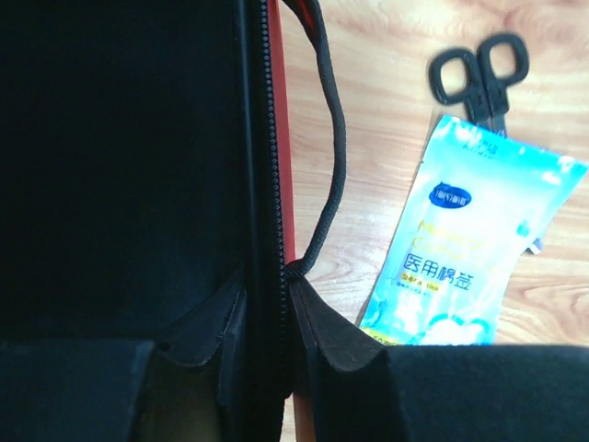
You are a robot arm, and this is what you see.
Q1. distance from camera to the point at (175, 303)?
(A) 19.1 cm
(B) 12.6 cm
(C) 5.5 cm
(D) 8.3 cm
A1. A

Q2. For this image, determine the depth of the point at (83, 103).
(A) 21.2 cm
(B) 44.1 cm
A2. A

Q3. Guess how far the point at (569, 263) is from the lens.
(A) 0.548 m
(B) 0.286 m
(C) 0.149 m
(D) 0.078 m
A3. B

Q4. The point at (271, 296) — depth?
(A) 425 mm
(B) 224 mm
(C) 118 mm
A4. C

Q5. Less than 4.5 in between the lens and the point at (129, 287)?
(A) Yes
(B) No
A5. B

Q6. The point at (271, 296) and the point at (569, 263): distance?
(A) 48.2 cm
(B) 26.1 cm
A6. B

